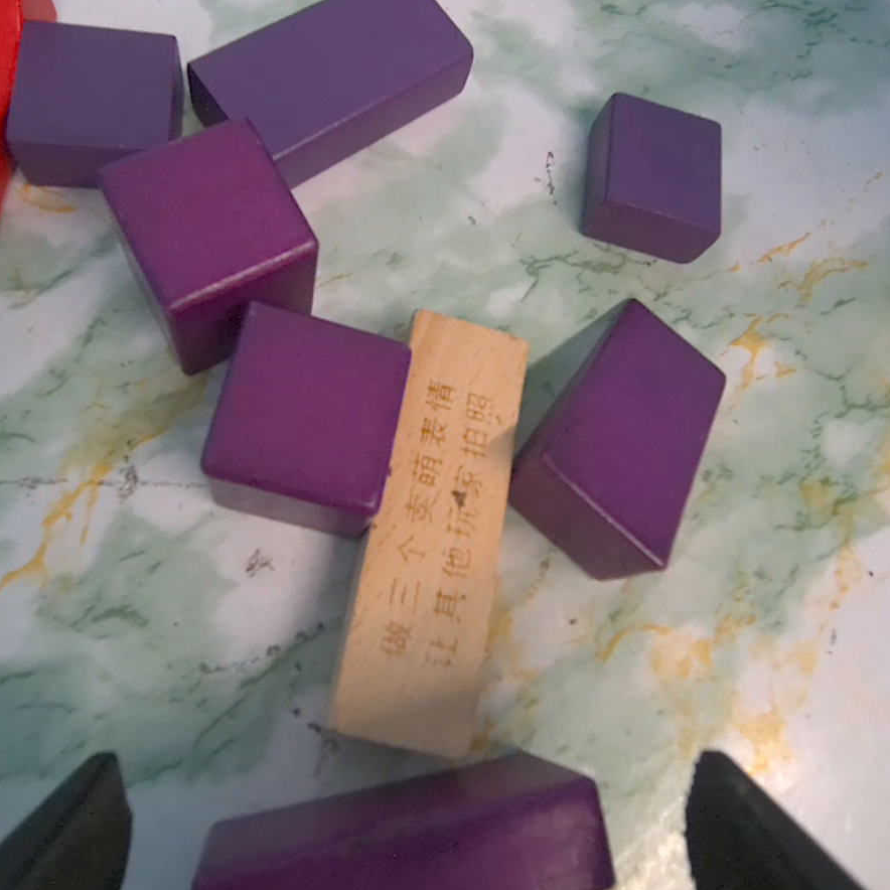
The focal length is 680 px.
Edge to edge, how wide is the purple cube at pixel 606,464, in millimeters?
30 millimeters.
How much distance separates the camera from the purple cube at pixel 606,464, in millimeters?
129 millimeters.
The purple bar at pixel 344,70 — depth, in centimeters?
15.3 centimeters.
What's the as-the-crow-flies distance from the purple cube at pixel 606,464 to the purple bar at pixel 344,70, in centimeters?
9.9 centimeters.
